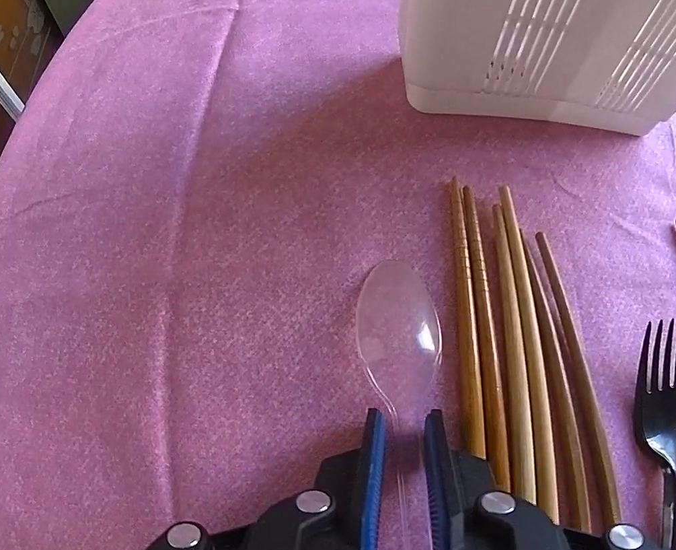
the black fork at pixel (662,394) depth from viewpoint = 114mm
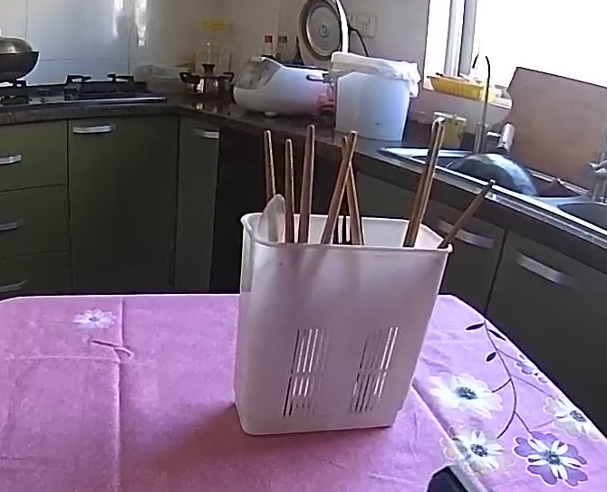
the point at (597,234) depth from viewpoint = 851mm
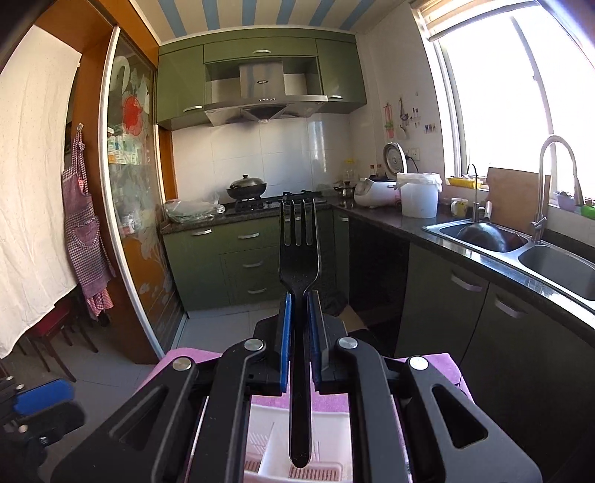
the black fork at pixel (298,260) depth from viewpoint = 134mm
